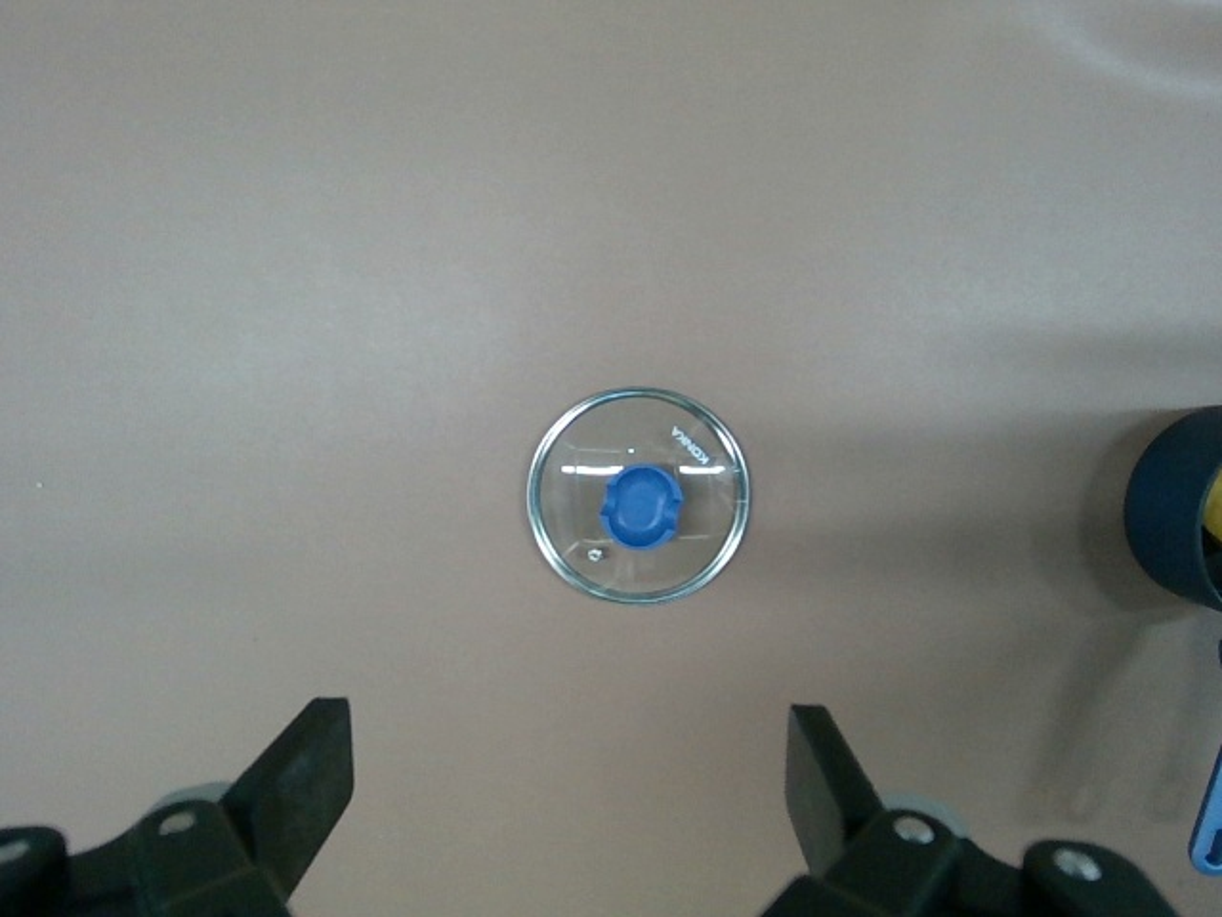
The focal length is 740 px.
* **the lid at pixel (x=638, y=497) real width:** 17.3cm
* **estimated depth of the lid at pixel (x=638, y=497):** 53.5cm
